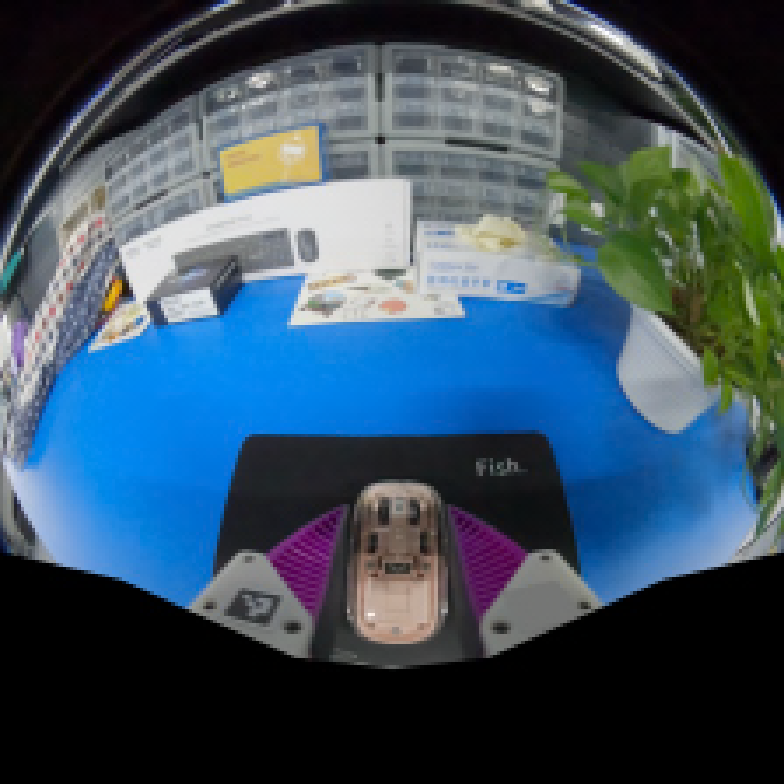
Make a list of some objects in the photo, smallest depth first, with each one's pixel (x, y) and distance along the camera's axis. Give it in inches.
- black mouse pad: [509, 481]; 8.3 in
- yellow box: [295, 155]; 11.5 in
- small black box: [197, 292]; 13.3 in
- clear plastic drawer cabinet: [362, 159]; 13.8 in
- clear plastic drawer cabinet: [449, 183]; 15.1 in
- sticker sheet: [383, 295]; 15.2 in

